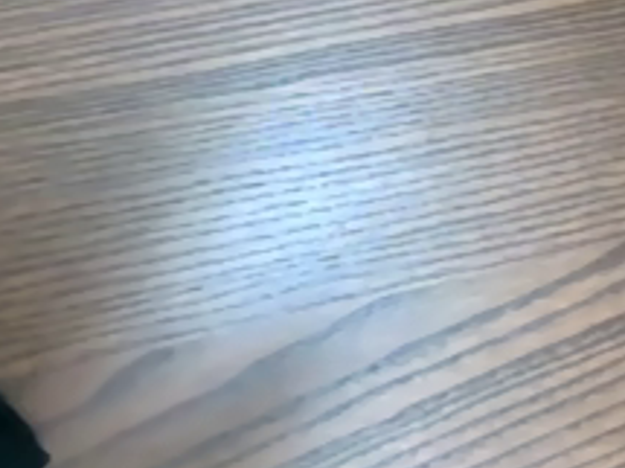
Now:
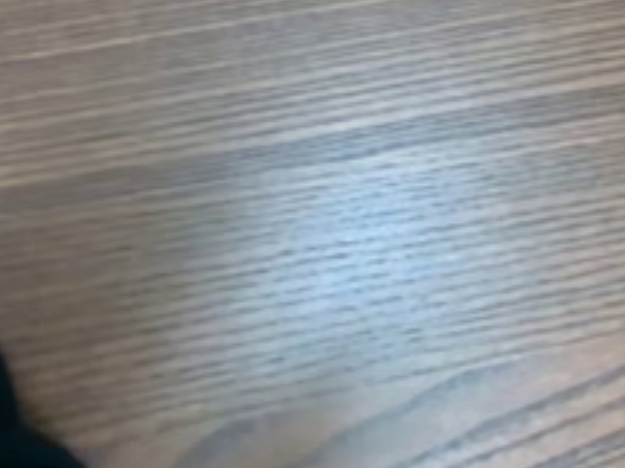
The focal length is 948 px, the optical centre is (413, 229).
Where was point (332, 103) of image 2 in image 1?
[245, 32]
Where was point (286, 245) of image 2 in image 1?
[201, 175]
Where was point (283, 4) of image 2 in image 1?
out of view
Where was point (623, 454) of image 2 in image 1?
[539, 374]
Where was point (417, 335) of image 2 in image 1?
[335, 262]
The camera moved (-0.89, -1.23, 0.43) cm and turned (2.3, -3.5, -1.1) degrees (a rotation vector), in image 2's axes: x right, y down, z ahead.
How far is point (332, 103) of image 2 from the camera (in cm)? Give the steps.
In image 1: (245, 32)
Lens distortion: small
Without the rotation = (245, 32) rotated by (-2.3, 3.5, 1.1) degrees = (309, 70)
Disparity in y = 70 − 103 = -33 px
Pixels from centre = 70 − 229 = -159 px
Depth = (focal length × move down − pixels from centre × move ahead) ÷ disparity = (948 × (-1.23) − (-159) × 0.43) ÷ (-33) = (-1166.04 − (-68.37)) ÷ (-33) = -1097.67 ÷ (-33) = 33.3 cm
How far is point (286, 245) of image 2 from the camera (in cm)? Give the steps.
In image 1: (201, 175)
Lens distortion: small
Without the rotation = (201, 175) rotated by (-2.3, 3.5, 1.1) degrees = (262, 210)
Disparity in y = 210 − 245 = -35 px
Pixels from centre = 210 − 229 = -19 px
Depth = (focal length × move down − pixels from centre × move ahead) ÷ disparity = (948 × (-1.23) − (-19) × 0.43) ÷ (-35) = (-1166.04 − (-8.17)) ÷ (-35) = -1157.87 ÷ (-35) = 33.1 cm
